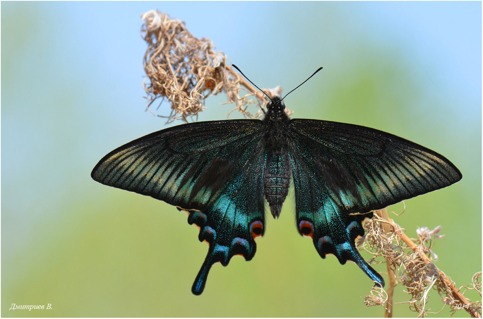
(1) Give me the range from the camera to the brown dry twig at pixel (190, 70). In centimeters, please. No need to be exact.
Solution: 12 cm.
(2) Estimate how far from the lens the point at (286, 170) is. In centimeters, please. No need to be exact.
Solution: The depth is 10 cm.
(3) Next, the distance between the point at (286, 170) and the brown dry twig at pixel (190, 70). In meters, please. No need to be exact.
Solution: Around 0.04 m, point to point.
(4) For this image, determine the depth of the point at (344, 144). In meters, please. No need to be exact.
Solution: I'd say 0.10 m.
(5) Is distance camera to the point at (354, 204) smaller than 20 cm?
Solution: yes
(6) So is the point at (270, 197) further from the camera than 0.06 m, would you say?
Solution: yes
